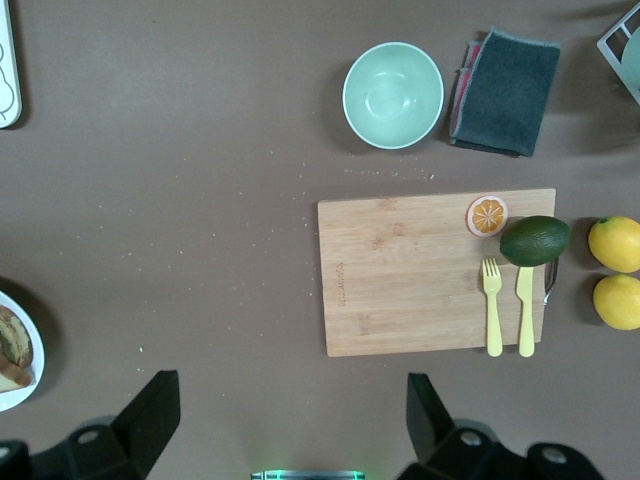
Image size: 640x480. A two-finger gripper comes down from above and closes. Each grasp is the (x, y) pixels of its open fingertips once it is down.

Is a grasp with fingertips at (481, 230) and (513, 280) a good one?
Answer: No

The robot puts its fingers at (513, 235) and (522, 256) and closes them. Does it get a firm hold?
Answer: No

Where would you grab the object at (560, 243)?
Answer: [[529, 205], [546, 265]]

